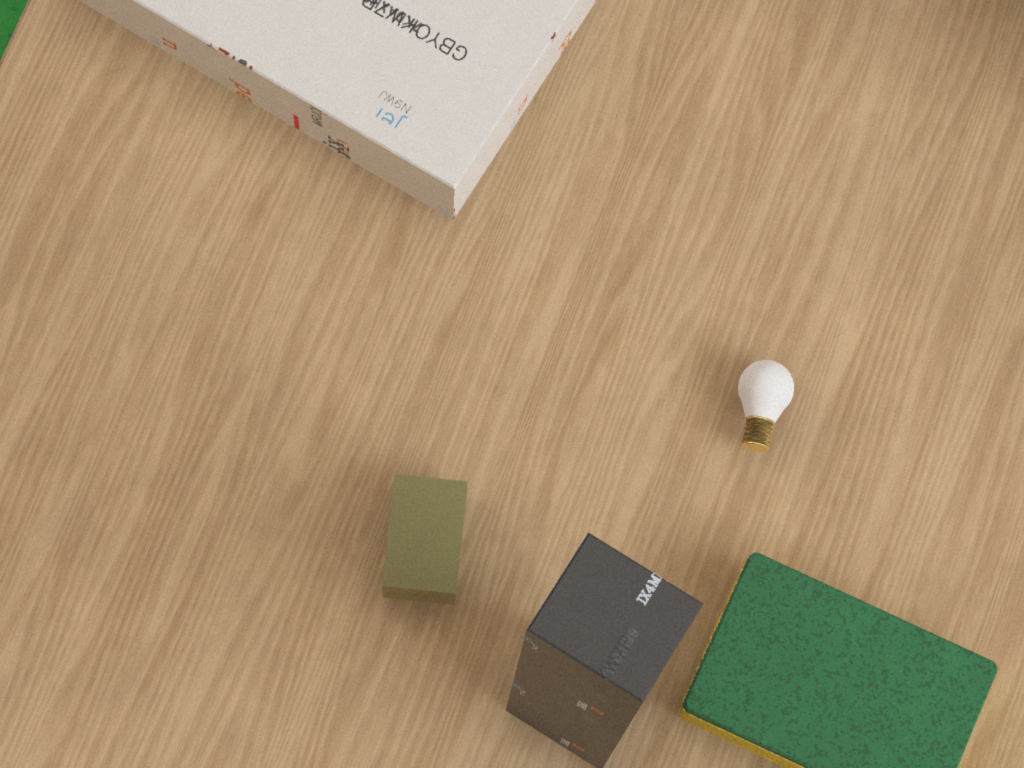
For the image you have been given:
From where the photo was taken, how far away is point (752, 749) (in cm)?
100.5

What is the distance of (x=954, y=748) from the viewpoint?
99.0cm

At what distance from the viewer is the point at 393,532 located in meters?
1.007

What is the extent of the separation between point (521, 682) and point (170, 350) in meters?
0.223

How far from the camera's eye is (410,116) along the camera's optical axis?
1036mm

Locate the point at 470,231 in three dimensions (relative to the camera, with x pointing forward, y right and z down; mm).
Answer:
(1067, -17, -64)

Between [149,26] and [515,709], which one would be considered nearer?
[515,709]

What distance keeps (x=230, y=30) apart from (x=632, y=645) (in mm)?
349

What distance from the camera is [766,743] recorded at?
3.239ft

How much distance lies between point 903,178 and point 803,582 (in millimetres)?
190

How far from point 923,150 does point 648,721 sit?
0.273 metres

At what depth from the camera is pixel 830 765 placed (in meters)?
0.986

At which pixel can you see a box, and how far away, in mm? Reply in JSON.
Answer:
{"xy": [597, 650], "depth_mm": 833}

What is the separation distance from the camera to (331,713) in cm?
101.1

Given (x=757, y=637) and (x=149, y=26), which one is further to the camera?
(x=149, y=26)

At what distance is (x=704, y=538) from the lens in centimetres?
103.6

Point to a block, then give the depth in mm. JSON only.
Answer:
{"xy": [424, 539], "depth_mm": 1006}

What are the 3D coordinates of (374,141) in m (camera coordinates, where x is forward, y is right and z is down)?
(1.034, -0.056, -0.099)
